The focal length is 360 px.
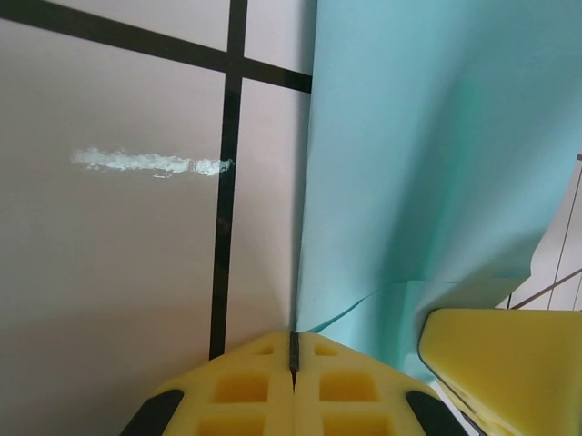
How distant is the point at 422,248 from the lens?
4.74 inches

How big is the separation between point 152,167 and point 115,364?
0.126 feet

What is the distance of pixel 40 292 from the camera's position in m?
0.06

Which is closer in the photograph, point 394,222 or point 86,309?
point 86,309

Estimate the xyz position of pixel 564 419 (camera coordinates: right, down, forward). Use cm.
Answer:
(5.8, 4.2, 7.5)

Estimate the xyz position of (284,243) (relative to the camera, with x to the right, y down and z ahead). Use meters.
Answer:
(-0.001, 0.006, 0.090)

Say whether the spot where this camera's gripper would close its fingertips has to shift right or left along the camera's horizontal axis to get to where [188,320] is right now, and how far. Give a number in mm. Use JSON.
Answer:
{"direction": "left", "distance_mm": 23}

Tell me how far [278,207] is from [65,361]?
52mm

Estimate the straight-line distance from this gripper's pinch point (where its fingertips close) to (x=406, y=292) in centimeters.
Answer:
4.9

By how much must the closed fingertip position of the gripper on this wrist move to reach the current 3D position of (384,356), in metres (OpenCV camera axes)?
(0.031, 0.013, 0.030)

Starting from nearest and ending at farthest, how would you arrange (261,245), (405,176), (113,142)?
(113,142) → (261,245) → (405,176)

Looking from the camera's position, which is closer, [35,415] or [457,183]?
[35,415]

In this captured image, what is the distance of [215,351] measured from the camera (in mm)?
83

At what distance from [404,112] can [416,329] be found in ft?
0.25

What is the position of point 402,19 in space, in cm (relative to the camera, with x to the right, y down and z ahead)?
(2.9, -5.1, 9.1)

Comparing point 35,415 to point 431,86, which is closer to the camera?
point 35,415

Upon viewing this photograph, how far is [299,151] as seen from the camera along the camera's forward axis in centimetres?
8.7

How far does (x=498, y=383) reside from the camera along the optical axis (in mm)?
88

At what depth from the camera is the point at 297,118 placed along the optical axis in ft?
0.28

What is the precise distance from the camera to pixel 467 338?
10.1cm

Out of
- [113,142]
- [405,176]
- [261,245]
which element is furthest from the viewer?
[405,176]

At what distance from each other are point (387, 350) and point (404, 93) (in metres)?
0.08

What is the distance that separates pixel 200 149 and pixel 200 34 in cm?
2.1

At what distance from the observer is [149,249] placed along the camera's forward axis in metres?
0.07

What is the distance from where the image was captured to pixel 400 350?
128 millimetres

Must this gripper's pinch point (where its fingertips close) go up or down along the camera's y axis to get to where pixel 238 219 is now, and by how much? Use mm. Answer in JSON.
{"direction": "up", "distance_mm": 34}
